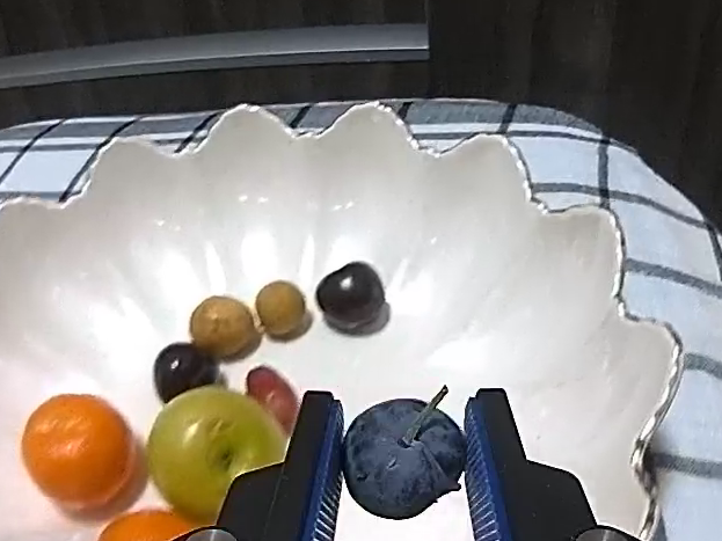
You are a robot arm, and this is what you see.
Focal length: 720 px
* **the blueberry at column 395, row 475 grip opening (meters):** 0.020
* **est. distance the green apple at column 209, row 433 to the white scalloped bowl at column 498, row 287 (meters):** 0.128
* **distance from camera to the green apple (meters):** 0.213
